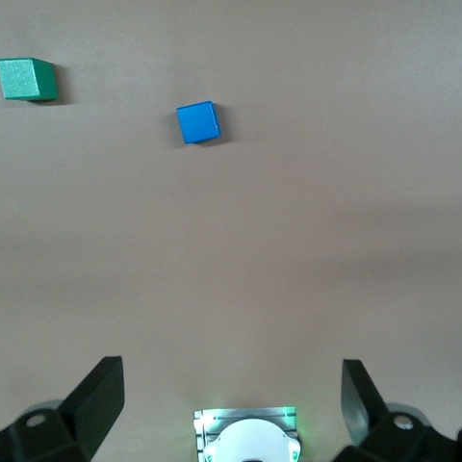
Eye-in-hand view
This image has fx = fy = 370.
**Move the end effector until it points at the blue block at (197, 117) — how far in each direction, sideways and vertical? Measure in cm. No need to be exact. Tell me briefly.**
Just 7 centimeters to the left and 18 centimeters up.

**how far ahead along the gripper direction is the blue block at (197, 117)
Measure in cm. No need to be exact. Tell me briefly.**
Around 37 centimeters to go.

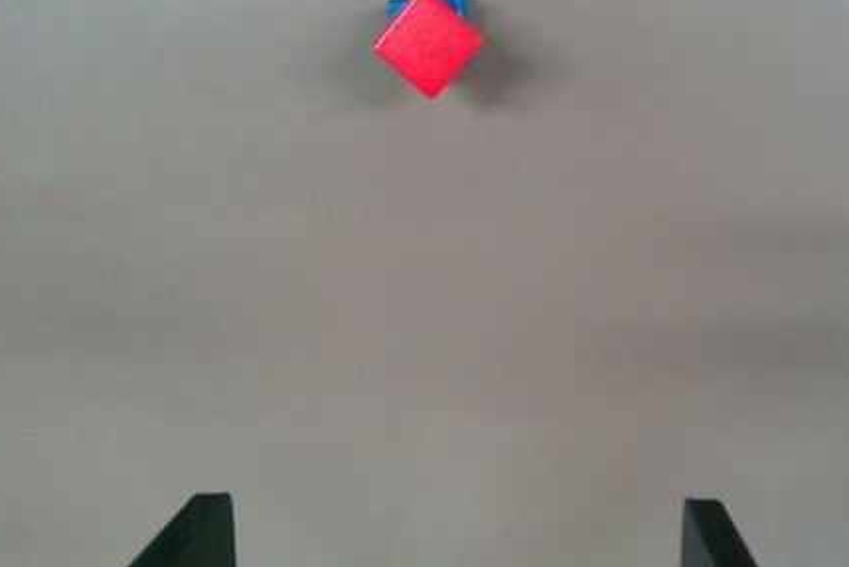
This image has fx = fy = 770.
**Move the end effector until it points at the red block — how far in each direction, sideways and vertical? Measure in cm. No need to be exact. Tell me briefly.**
Just 4 centimeters to the left and 15 centimeters up.

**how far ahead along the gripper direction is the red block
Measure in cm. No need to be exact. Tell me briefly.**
Around 33 centimeters to go.

